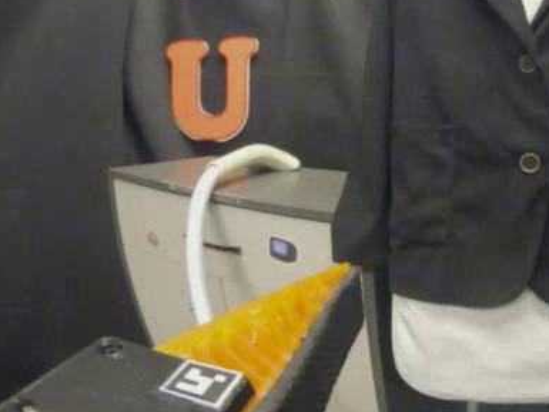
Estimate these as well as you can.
<question>i need the depth for the grey cabinet @ [234, 241]
Measure in metres. Tell me briefly.</question>
<answer>Somewhere near 0.686 m.</answer>
<question>i need the depth for pixel [425, 288]
Measure in metres. Tell me briefly.</question>
<answer>Somewhere near 0.507 m.</answer>
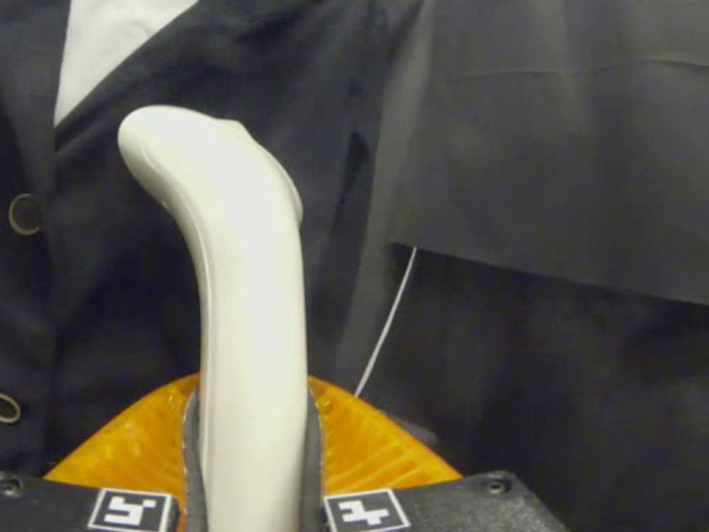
<question>i need the depth for pixel [380, 250]
Measure in metres. Tell me briefly.</question>
<answer>Somewhere near 0.836 m.</answer>
<question>i need the depth for pixel [19, 444]
Measure in metres. Tell me briefly.</question>
<answer>Somewhere near 0.162 m.</answer>
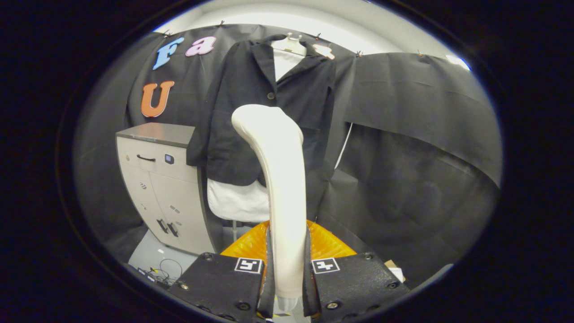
<question>i need the depth for the cream-white garment steamer @ [280, 180]
Measure in metres. Tell me briefly.</question>
<answer>Somewhere near 0.126 m.</answer>
<question>i need the depth for pixel [243, 90]
Measure in metres. Tell me briefly.</question>
<answer>Somewhere near 0.357 m.</answer>
